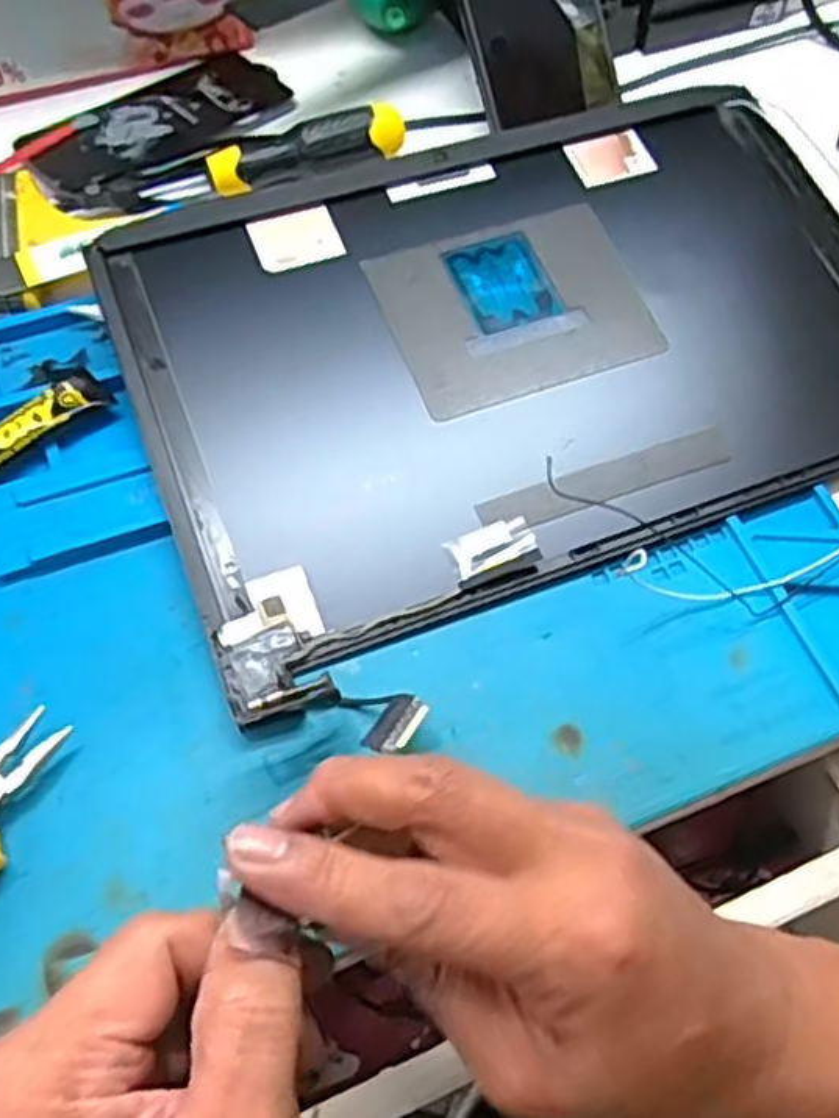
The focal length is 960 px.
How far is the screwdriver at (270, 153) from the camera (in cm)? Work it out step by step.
Opposite edges: (136, 191), (406, 123)
Actual size parallel to the image plane ≈ 14.5 cm
Size in the image = √((406 - 136)² + (191 - 123)²) = 278 px
Distance from the camera = focal length × actual size / size in the image = 960 × 14.5 / 278 = 50.1 cm
